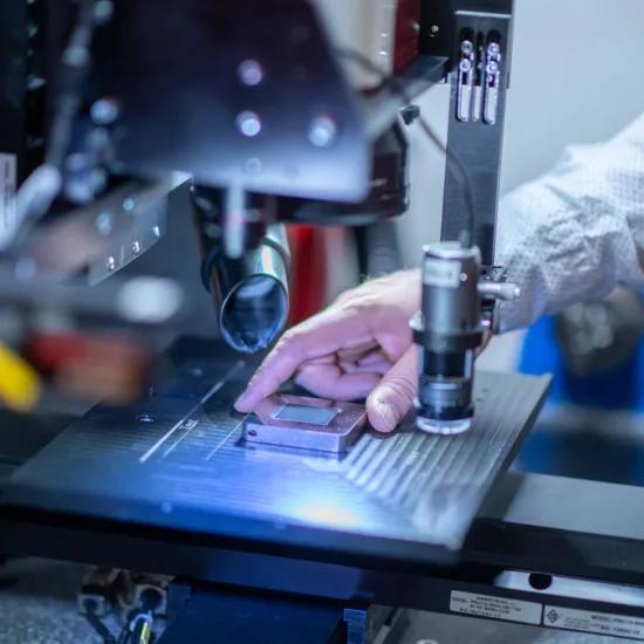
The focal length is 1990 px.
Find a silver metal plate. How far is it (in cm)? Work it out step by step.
Location: (306, 424)
Edges: (244, 423), (365, 425)
Span in pixels = sqrt((365 - 244)^2 + (425 - 423)^2) = 121 px
True span ≈ 7.4 cm
Distance = focal length * true span / span in pixels = 1990 * 7.4 / 121 = 121.7 cm
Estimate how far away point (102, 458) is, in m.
1.185
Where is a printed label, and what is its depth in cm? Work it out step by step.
Location: (495, 608)
Edges: (450, 600), (540, 615)
Span in pixels = sqrt((540 - 450)^2 + (615 - 600)^2) = 91 px
True span ≈ 5.3 cm
Distance = focal length * true span / span in pixels = 1990 * 5.3 / 91 = 115.9 cm
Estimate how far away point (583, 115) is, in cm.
167.3
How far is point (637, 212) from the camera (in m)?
1.436
